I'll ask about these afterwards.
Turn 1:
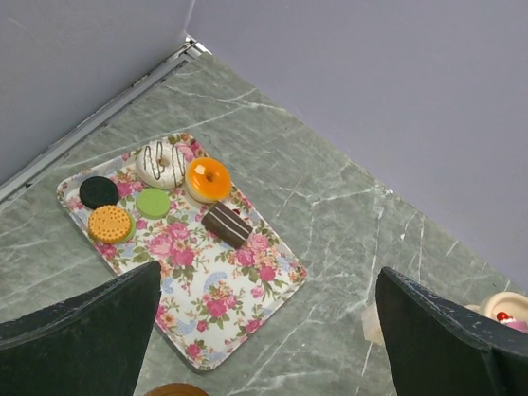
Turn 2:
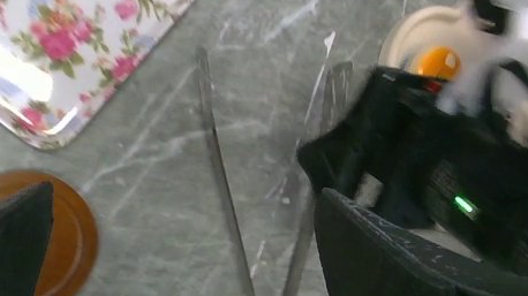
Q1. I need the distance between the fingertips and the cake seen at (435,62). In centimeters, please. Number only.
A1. 39.1

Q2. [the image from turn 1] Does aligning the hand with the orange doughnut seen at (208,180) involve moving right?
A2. No.

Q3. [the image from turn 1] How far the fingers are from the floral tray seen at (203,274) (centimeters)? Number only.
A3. 35.9

